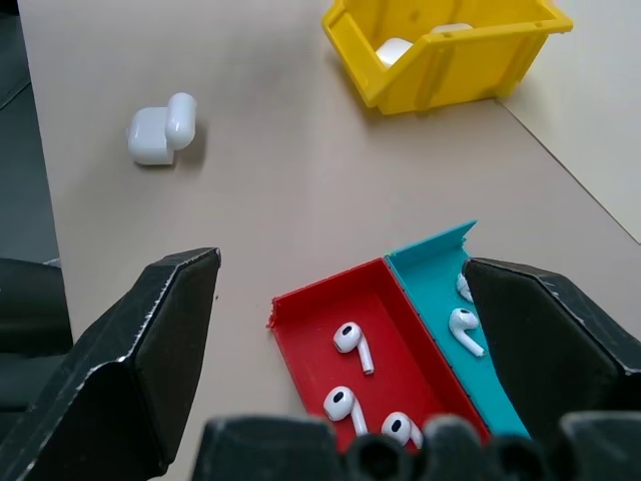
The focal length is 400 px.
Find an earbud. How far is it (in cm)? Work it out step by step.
Position in the image: (348, 338)
Edges: (338, 328), (372, 361)
Size in the image = sqrt((372 - 338)^2 + (361 - 328)^2) = 47 px
Real size: about 2.6 cm
Distance from the camera = focal length * real size / size in the image = 400 * 2.6 / 47 = 22.1 cm
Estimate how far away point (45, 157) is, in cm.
28.1
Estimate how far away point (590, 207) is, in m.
0.308
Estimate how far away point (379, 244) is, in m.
0.271
